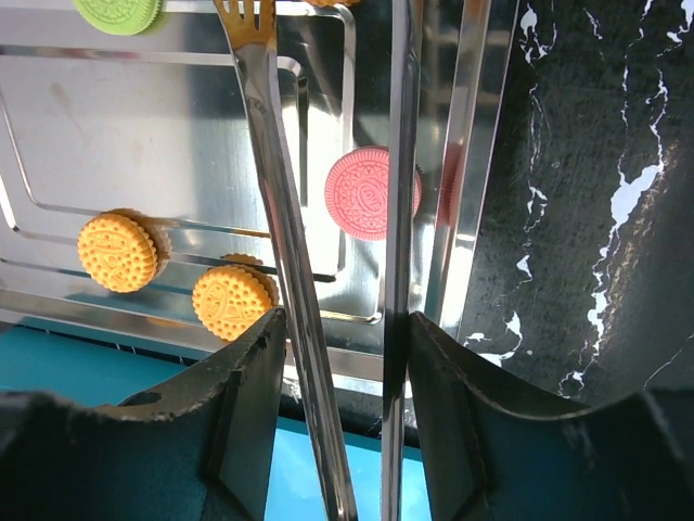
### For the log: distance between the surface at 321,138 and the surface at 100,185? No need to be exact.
14 centimeters

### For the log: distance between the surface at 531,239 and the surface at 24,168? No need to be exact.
29 centimeters

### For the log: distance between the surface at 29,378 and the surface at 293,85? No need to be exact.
25 centimeters

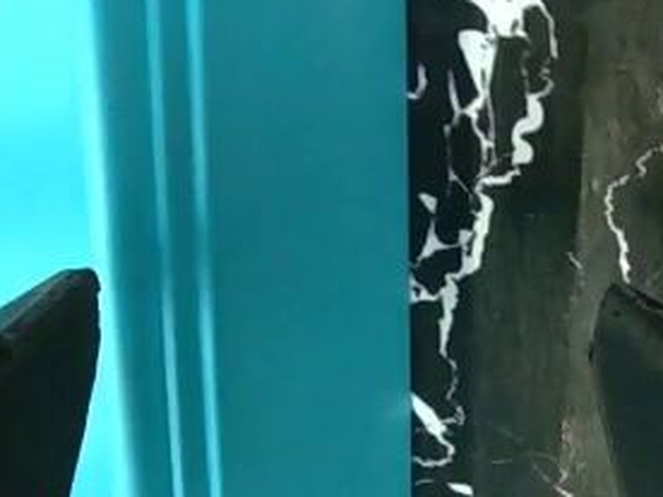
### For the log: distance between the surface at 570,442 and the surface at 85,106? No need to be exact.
11 centimeters

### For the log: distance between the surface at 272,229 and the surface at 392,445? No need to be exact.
6 centimeters

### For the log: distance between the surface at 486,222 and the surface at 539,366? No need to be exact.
3 centimeters

